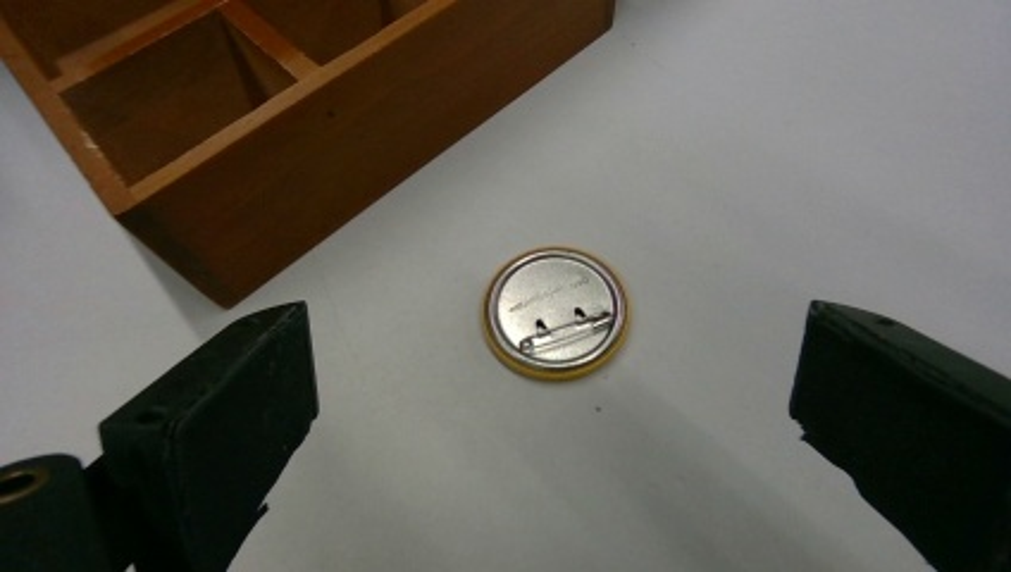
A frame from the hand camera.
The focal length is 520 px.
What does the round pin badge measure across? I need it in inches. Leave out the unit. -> 1.7
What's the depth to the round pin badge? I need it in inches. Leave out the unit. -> 6.2
